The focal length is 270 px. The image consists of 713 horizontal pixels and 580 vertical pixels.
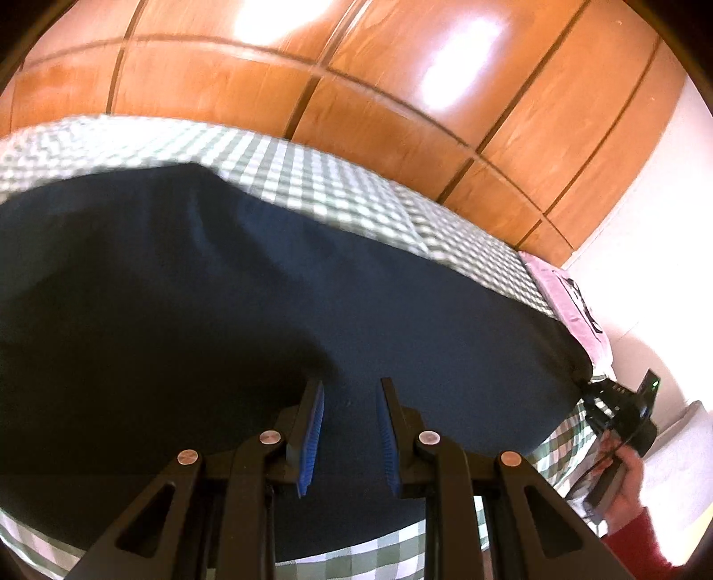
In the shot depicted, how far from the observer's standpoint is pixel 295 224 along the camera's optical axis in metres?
0.230

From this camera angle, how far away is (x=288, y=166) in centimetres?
32.3

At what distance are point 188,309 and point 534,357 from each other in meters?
0.353

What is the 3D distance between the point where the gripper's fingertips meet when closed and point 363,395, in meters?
0.029

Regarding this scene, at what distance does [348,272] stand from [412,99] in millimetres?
436

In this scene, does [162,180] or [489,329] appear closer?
[162,180]

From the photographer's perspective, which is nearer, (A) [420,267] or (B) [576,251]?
(A) [420,267]

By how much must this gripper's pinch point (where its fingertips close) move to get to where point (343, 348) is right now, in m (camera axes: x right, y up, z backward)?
(-0.004, 0.011, -0.039)

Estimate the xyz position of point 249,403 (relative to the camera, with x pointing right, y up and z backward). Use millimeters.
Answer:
(-49, -45, -122)

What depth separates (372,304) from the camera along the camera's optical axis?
0.211 m

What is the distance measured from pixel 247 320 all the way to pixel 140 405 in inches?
3.07

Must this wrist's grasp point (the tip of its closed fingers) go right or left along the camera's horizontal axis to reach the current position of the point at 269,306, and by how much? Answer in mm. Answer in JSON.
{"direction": "left", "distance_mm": 49}

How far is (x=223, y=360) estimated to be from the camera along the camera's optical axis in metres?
0.129

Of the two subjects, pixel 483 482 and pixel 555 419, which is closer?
pixel 483 482

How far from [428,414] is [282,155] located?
14.63 inches

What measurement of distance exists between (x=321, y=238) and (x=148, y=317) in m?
0.155

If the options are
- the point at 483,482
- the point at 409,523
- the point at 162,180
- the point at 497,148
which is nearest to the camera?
the point at 483,482

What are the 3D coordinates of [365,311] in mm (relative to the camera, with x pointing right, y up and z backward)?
(11, -1, -201)

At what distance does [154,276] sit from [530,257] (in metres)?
0.790

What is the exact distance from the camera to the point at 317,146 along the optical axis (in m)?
0.458

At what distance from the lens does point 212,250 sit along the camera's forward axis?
0.550 ft

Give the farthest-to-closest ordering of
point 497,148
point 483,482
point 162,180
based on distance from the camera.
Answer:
point 497,148, point 162,180, point 483,482

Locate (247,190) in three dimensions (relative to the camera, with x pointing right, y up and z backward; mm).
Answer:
(-104, 122, -247)

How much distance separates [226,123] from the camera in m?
0.377

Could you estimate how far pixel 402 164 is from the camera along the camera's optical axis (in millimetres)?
521

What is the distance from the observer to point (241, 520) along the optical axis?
4.4 centimetres

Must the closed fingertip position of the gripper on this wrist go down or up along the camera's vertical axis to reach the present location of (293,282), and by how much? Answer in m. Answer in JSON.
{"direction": "up", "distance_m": 0.053}
